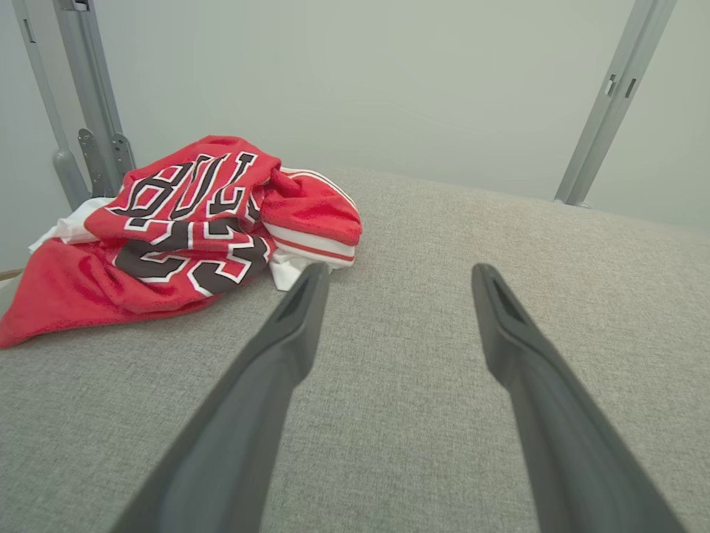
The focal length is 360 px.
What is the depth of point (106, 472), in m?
0.15
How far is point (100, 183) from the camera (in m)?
0.67
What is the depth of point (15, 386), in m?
0.17
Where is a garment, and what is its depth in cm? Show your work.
Position in the image: (189, 229)
Opposite edges: (28, 264), (341, 191)
Span in the image = √((341 - 28)² + (264 - 191)²) = 321 px
Actual span ≈ 19.5 cm
Distance from the camera = focal length × actual span / span in the image = 360 × 19.5 / 321 = 21.9 cm
